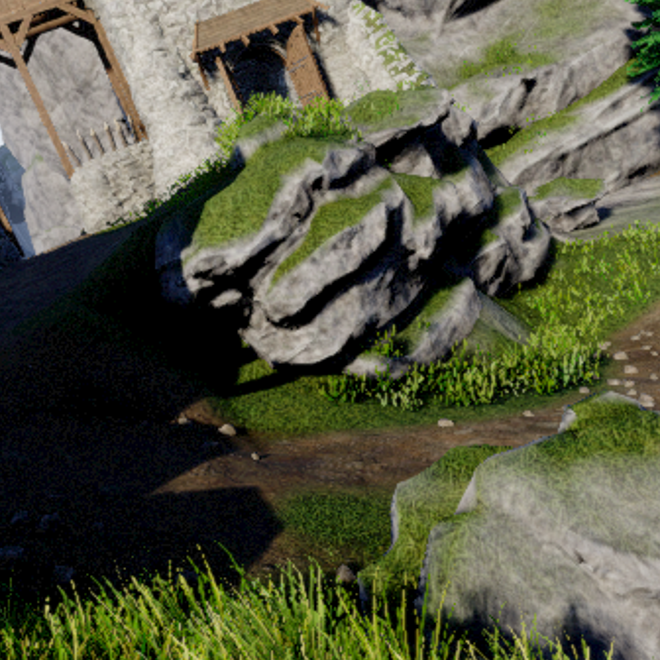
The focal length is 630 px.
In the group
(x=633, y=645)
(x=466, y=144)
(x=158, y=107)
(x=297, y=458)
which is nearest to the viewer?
(x=633, y=645)

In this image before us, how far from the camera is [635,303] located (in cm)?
1858

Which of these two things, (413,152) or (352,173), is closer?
(352,173)

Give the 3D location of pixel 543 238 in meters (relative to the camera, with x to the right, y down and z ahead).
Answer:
(6.83, -3.07, 21.62)

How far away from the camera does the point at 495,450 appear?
7185mm

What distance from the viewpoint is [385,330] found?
14.1m

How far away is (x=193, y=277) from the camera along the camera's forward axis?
12.9 metres

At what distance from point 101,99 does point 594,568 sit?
57.5 m

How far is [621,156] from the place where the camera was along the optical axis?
29.8 m

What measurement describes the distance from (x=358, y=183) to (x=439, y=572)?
10557 mm

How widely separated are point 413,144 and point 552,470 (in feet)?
41.6

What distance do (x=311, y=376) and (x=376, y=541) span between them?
6.90 m

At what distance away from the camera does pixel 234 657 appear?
377 cm

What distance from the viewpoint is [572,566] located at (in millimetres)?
5662

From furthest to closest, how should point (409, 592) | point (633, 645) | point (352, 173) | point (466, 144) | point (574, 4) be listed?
point (574, 4), point (466, 144), point (352, 173), point (409, 592), point (633, 645)

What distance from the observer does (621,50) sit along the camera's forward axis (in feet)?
98.6

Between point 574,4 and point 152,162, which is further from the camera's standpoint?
point 574,4

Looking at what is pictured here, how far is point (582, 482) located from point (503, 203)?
1680cm

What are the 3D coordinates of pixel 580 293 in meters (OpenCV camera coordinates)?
(7.53, -1.20, 20.58)

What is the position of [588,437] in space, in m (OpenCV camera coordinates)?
(2.39, 0.99, 6.45)

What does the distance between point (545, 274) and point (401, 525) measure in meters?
17.9

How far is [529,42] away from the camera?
1247 inches

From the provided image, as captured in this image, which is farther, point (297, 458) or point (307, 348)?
point (307, 348)
